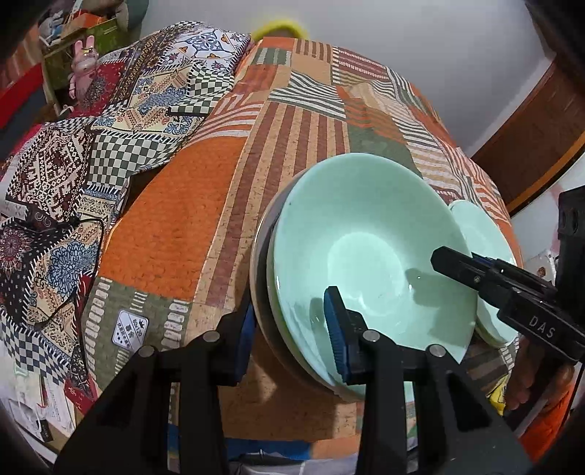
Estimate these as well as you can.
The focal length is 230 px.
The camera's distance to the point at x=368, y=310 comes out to 142 mm.
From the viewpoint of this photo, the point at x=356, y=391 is 77 mm away.
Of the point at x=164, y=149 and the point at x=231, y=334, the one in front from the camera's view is the point at x=231, y=334.
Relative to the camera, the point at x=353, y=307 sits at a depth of 140 mm.
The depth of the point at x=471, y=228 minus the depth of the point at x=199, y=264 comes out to 78 mm.
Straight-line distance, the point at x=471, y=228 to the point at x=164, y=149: 483 mm.
